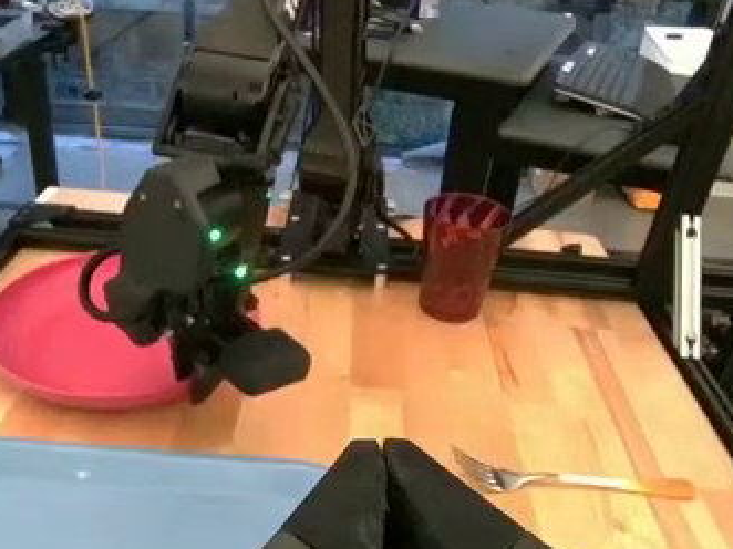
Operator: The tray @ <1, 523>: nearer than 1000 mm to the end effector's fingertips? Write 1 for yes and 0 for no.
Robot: 1
